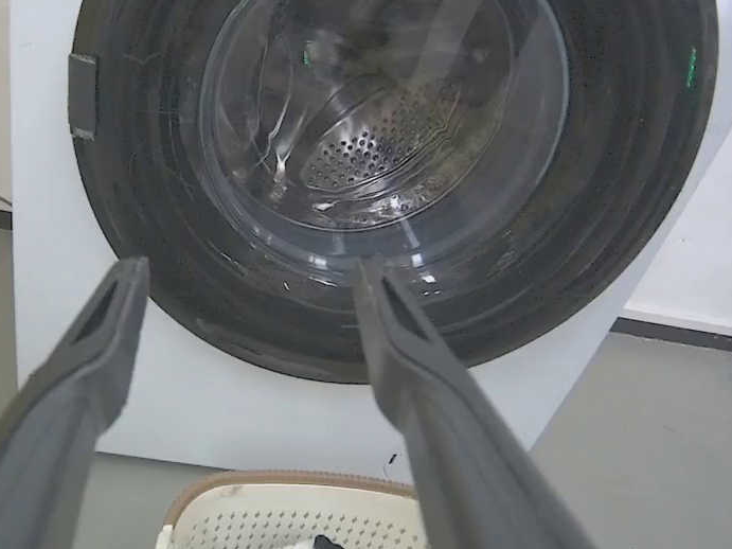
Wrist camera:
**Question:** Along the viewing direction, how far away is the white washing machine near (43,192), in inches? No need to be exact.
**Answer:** I'd say 16 inches.

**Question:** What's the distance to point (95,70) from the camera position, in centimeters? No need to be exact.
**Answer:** It's about 34 centimeters away.

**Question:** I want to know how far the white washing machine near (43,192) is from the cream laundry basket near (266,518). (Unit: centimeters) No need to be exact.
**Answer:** Close to 38 centimeters.

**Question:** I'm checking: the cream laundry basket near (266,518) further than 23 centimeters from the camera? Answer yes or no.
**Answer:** yes

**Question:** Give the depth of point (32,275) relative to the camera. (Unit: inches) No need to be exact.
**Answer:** That's 18 inches.

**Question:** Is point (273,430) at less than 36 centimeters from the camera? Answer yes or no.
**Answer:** no

